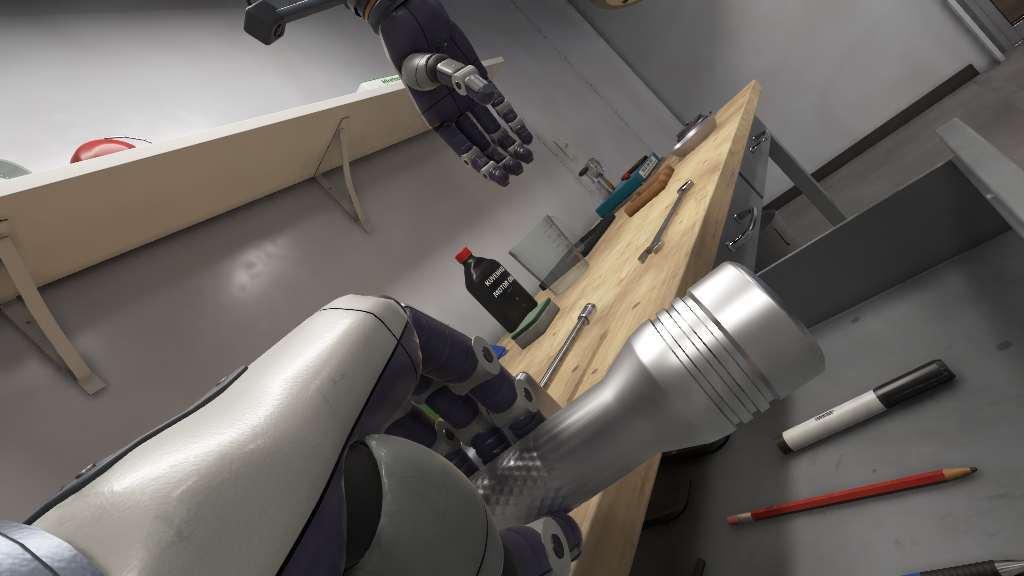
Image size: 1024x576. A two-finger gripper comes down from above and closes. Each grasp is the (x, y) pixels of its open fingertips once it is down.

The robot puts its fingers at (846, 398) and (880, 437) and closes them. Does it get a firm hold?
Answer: Yes

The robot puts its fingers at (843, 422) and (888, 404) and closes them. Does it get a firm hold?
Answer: No

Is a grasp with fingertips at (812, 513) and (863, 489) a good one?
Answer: No

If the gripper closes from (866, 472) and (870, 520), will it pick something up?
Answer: Yes

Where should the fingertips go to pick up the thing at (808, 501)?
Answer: [[833, 524], [841, 479]]

